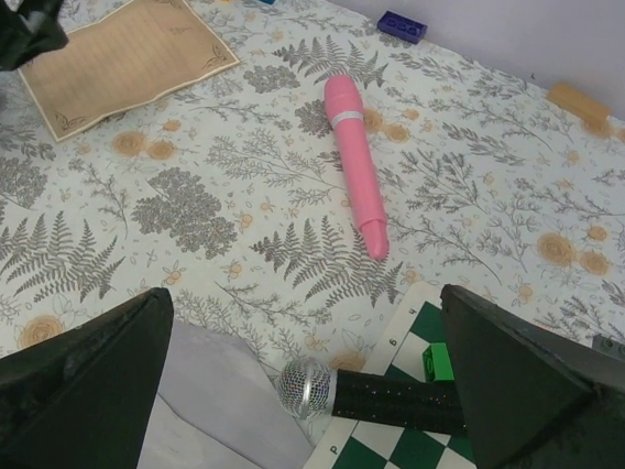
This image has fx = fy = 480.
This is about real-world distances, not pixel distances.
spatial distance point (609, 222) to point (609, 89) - 7.4 inches.
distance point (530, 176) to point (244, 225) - 13.2 inches.
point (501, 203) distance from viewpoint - 21.0 inches.
